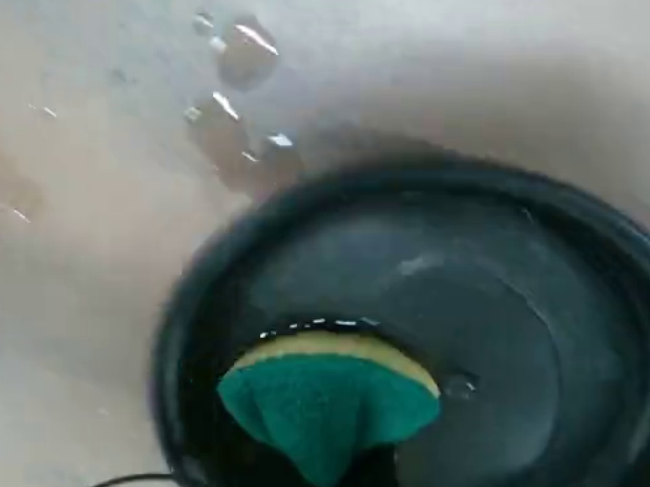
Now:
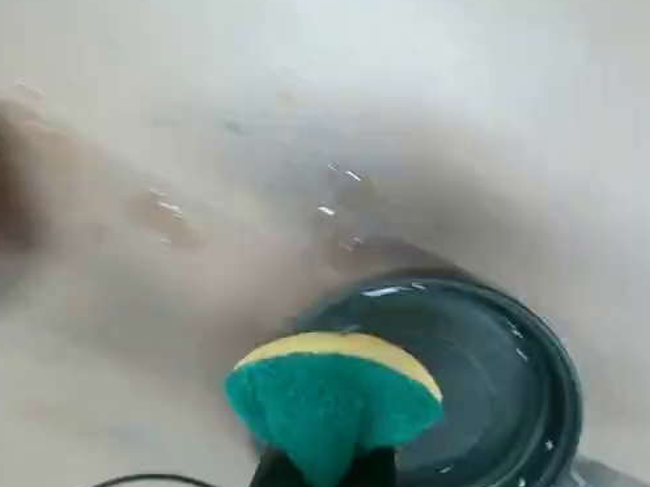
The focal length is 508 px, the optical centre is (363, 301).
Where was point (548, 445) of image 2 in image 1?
out of view
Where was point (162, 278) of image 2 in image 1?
[18, 260]
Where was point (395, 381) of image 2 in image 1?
moved
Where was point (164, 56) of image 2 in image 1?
out of view
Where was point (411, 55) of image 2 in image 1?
out of view
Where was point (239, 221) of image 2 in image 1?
[87, 148]
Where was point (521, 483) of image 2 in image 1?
out of view
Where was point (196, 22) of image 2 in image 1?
out of view
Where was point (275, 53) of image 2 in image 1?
out of view
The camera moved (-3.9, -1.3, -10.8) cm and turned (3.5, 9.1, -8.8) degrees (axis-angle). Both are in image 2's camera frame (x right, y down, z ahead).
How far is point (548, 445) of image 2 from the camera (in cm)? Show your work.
Match in image 1: out of view, so can't triangulate
Depth ≈ 26.2 cm
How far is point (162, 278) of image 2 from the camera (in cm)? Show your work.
Match in image 1: (18, 260)
Lens distortion: small
Without the rotation = (18, 260) rotated by (-3.5, -9.1, 8.8) degrees = (-102, 222)
Shift in x = -102 - 162 = -264 px
Pixels from centre = -102 - 363 = -465 px
Depth = (focal length · move right - pixels from centre · move ahead) / shift = (508 · (-3.9) - (-465) · (-10.8)) / (-264) = (-1981.2 - 5022) / (-264) = -7003.2 / (-264) = 26.5 cm
